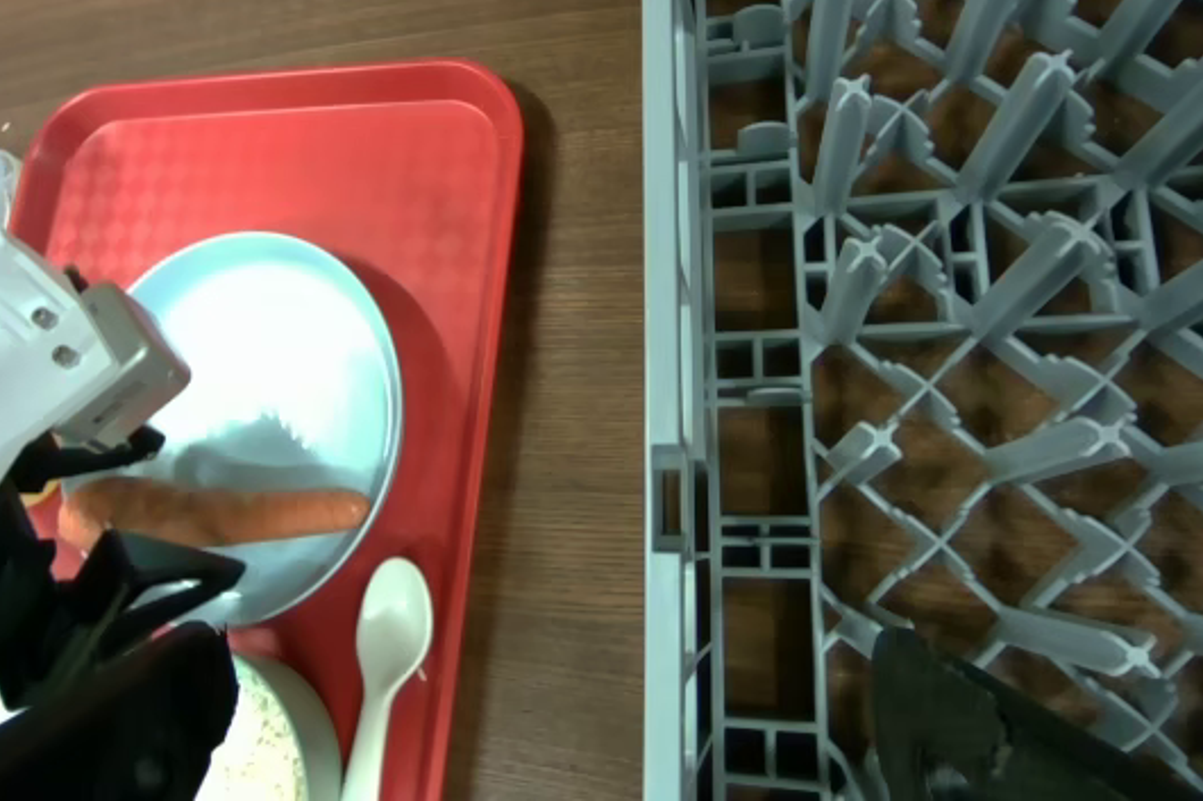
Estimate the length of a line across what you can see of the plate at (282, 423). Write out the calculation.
Real span ≈ 18.0 cm
Edges: (246, 622), (275, 235)
Apparent span = √((275 - 246)² + (622 - 235)²) = 388 px
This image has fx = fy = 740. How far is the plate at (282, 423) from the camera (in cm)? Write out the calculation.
Distance = focal length · real span / apparent span = 740 · 18.0 / 388 = 34.3 cm
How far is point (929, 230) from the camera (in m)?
0.264
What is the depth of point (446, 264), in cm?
34.5
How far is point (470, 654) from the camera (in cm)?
30.7
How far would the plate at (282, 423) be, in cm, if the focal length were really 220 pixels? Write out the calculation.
Distance = focal length · real span / apparent span = 220 · 18.0 / 388 = 10.2 cm
